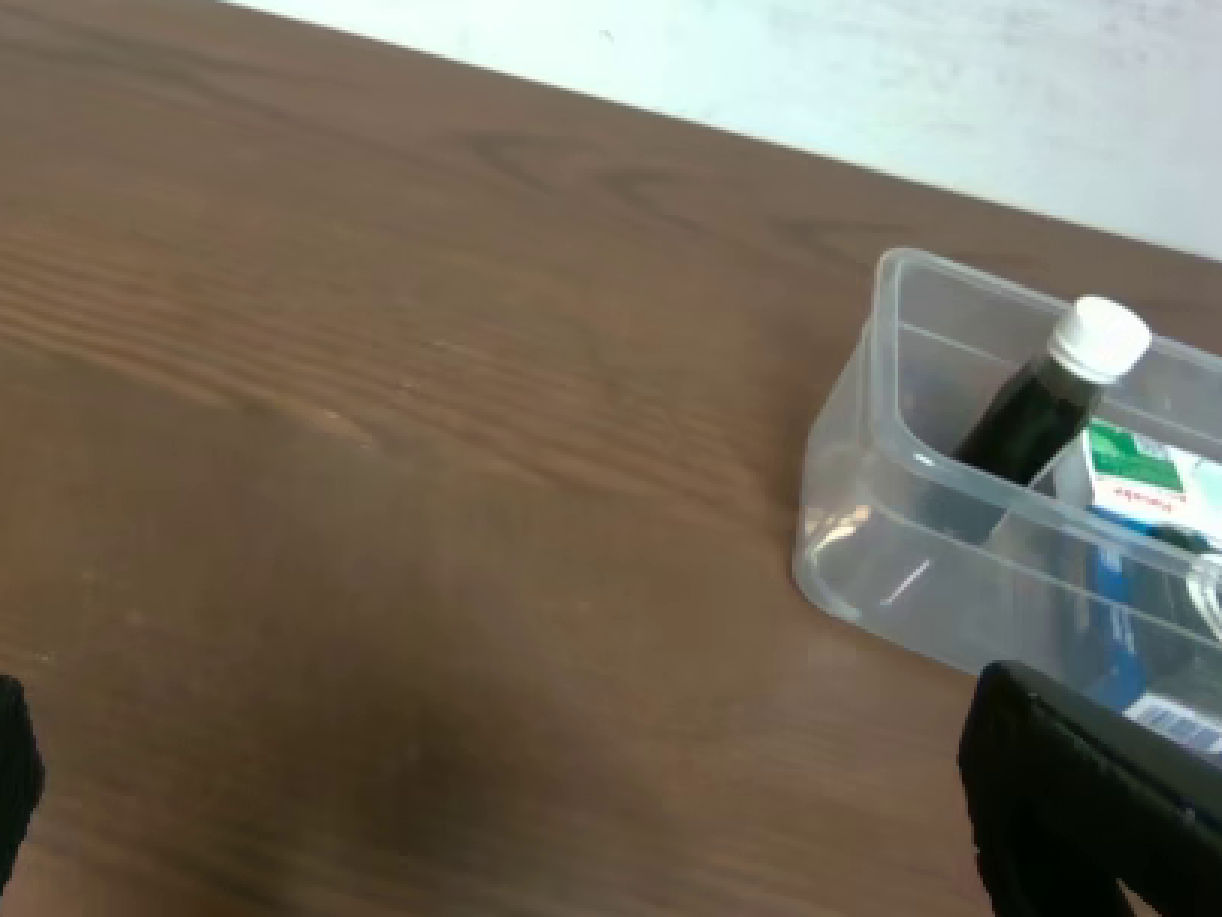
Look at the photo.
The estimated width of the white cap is 1 inch.
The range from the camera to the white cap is 14 inches.
